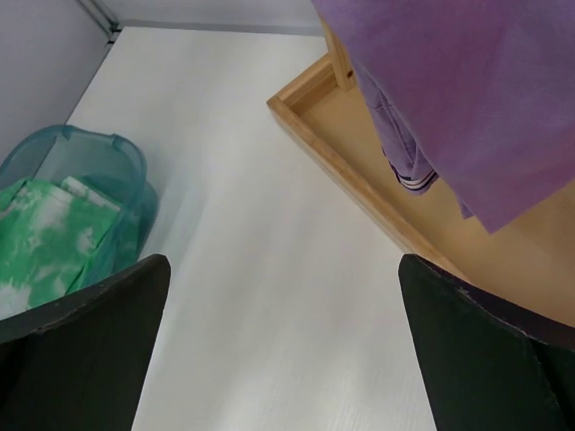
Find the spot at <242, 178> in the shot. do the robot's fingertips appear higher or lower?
Lower
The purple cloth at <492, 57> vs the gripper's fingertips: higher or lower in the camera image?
Higher
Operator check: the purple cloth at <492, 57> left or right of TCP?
right
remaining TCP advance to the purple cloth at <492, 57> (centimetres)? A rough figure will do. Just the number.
5
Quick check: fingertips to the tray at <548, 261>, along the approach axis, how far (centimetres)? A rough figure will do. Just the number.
12
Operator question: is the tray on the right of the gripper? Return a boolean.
True
